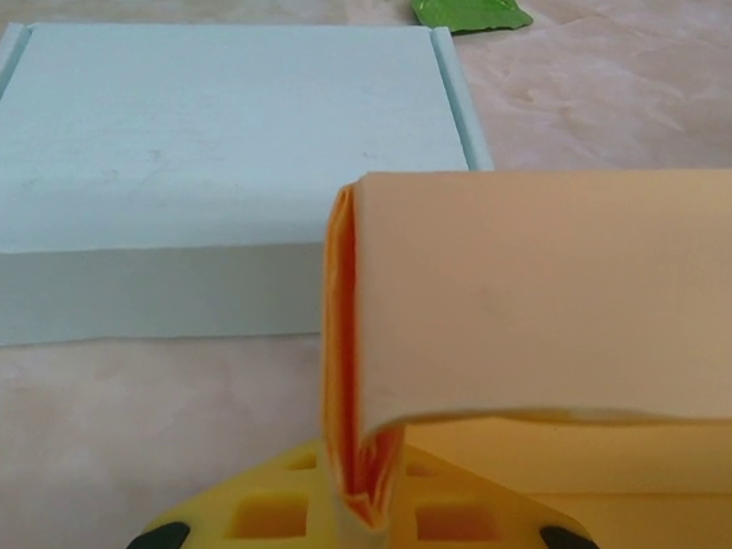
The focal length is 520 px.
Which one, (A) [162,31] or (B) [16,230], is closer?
(B) [16,230]

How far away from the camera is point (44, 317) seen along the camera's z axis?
0.479 ft

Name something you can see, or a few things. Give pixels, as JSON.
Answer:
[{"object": "paper box", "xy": [350, 357]}]

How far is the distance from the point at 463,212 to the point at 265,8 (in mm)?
255

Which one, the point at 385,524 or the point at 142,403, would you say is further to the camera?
the point at 142,403

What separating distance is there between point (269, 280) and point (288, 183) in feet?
0.089

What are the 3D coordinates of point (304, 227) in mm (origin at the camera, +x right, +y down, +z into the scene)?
(-16, -12, 136)

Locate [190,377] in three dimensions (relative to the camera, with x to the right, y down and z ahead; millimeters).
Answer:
(-52, 30, 154)

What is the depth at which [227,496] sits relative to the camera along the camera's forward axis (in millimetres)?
70

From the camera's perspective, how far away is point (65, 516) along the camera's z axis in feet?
0.426

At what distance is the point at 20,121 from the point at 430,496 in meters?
0.155

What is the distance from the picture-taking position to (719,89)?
0.261 metres

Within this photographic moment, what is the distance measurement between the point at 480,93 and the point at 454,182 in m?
0.198

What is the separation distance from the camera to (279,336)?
16.4cm

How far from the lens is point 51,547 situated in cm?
12.6

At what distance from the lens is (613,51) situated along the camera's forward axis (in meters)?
0.273

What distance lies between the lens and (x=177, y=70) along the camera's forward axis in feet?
0.552

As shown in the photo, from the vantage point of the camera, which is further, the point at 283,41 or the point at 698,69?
the point at 698,69
